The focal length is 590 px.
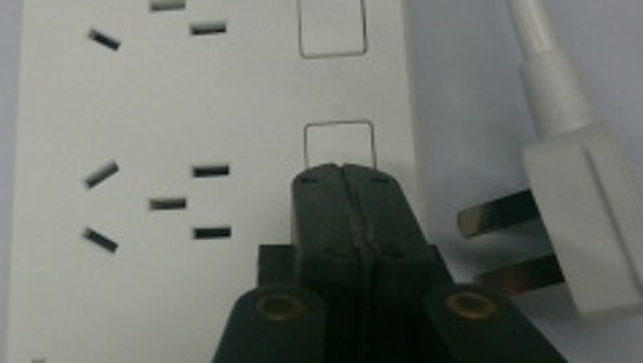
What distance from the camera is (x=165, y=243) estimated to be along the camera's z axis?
0.376ft

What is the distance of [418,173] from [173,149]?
49mm

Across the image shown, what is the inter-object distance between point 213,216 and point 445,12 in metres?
0.077

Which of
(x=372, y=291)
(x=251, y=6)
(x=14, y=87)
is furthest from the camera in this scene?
(x=14, y=87)

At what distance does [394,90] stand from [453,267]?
0.044 meters

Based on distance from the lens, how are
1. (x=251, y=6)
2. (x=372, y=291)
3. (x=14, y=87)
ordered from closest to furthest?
1. (x=372, y=291)
2. (x=251, y=6)
3. (x=14, y=87)

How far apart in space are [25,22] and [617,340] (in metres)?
0.148

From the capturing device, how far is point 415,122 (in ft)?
0.384

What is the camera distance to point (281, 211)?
114 millimetres

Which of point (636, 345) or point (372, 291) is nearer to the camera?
point (372, 291)

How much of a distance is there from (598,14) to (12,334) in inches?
5.95

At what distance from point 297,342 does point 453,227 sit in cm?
7.8

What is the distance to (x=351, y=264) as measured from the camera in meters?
0.075

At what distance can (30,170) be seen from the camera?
12.0 cm

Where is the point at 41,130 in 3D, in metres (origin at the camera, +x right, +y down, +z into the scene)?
(-0.060, -0.011, 0.121)

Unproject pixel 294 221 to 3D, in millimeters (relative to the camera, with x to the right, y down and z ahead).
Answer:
(-4, 6, 86)

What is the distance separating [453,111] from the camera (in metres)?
0.141

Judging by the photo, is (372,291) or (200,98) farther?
(200,98)

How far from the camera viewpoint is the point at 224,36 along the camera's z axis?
0.123 metres

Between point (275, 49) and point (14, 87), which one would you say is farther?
point (14, 87)

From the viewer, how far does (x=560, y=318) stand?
0.132 m

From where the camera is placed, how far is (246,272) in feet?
0.369

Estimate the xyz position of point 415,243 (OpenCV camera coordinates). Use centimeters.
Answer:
(1.2, 0.8, 7.8)
